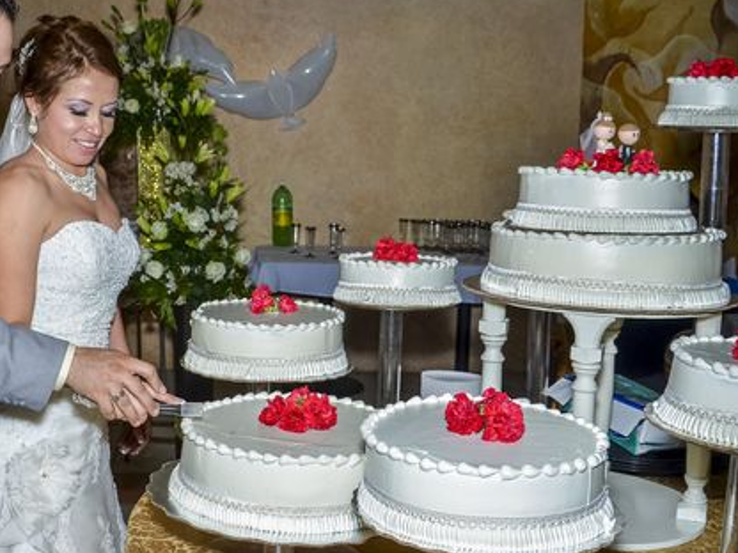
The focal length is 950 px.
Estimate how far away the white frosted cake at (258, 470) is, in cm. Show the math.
Edges: (172, 471), (363, 471)
Real size ≈ 35.7 cm
Apparent size = 363 - 172 = 191 px
Distance from the camera = focal length × real size / apparent size = 950 × 35.7 / 191 = 177.6 cm
